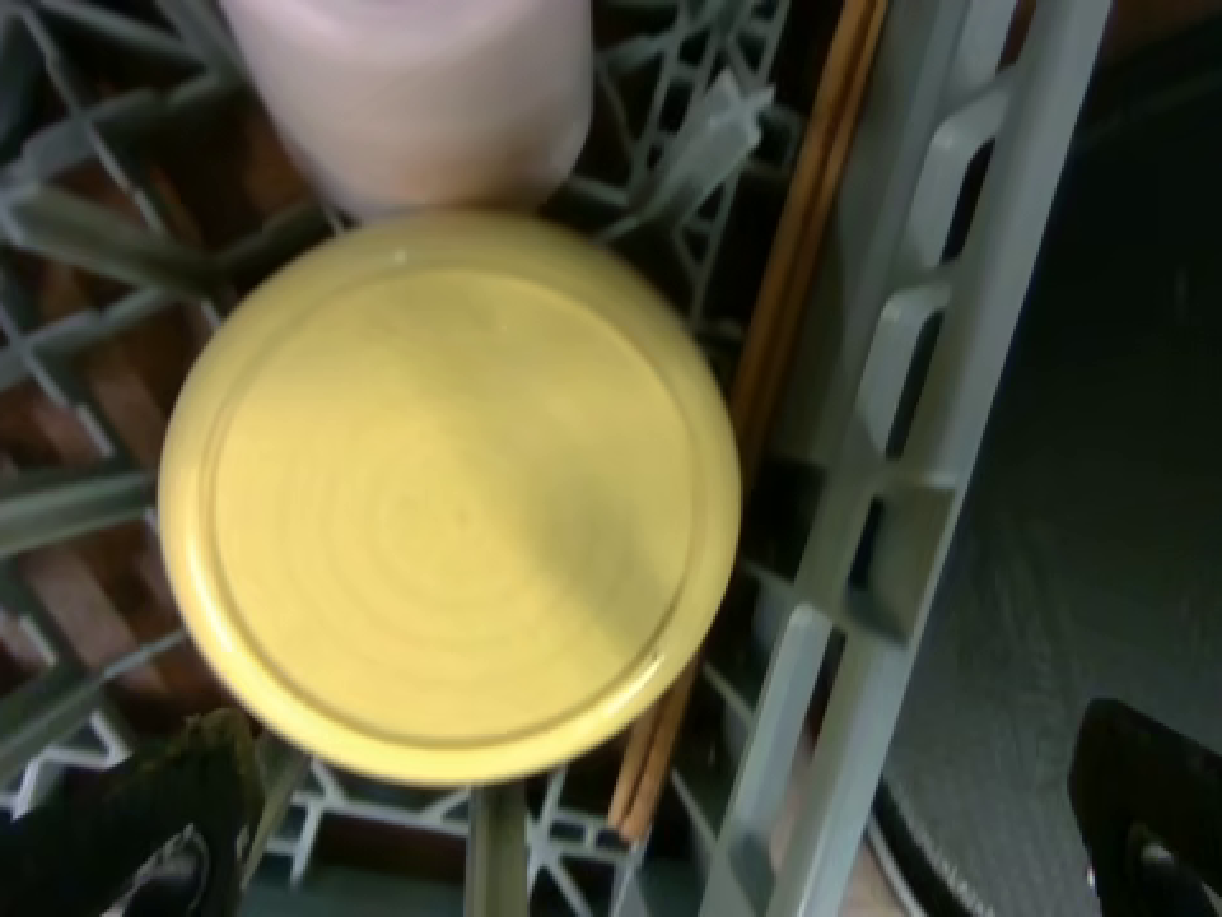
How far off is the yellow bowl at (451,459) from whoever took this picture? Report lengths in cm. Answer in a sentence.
Measured from the camera, the yellow bowl at (451,459) is 13.6 cm away.
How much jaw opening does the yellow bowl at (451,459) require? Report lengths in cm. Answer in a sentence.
The width of the yellow bowl at (451,459) is 9.5 cm.
